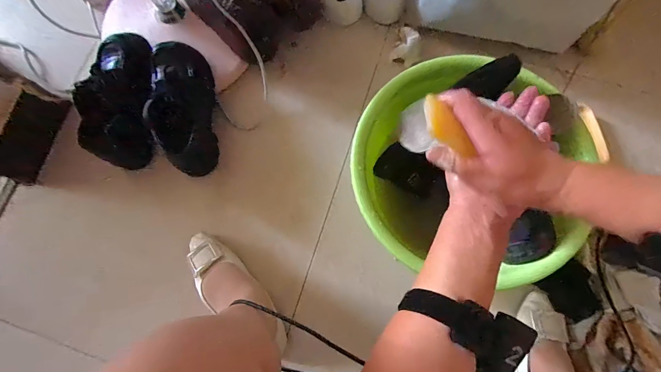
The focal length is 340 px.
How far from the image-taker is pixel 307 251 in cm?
63.6

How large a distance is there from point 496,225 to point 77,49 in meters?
0.988

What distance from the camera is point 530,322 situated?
0.549 meters

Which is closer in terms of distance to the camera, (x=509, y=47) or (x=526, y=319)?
(x=526, y=319)

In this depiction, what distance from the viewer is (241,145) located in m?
0.683

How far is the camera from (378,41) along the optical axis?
72.1 cm

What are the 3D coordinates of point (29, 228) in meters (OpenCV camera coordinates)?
(-0.609, 0.086, 0.681)

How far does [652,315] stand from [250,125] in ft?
2.537

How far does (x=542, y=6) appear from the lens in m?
0.597

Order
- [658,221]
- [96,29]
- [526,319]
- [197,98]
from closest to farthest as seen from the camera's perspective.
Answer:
[658,221] < [526,319] < [197,98] < [96,29]

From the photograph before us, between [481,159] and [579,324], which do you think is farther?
[579,324]

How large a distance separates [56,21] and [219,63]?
15.12 inches

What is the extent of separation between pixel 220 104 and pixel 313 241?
332 millimetres

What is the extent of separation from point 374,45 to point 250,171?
0.374m

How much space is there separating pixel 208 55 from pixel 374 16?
0.363 m

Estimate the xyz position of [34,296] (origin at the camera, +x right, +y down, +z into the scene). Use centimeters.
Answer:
(-54.8, 20.4, 62.3)

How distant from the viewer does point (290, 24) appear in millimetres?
670

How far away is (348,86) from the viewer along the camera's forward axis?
70.9 centimetres

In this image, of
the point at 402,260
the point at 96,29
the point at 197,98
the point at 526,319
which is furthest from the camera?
the point at 96,29

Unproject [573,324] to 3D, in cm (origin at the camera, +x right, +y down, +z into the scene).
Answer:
(40.6, 23.2, 56.3)

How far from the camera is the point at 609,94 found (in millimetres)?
692

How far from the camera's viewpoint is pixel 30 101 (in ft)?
2.037

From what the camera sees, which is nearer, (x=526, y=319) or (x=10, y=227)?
(x=526, y=319)
